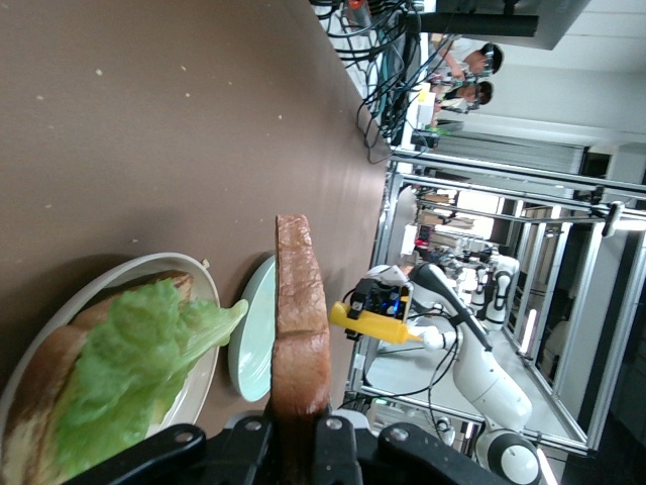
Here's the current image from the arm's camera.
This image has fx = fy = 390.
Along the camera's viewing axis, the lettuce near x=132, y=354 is 9 in out.
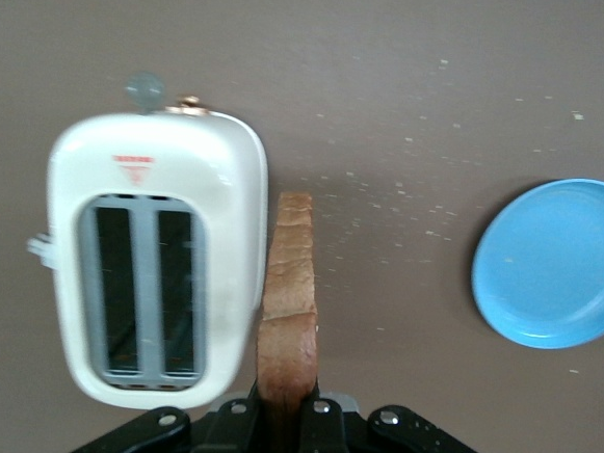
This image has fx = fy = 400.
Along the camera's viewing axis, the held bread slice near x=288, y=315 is 5 in out.
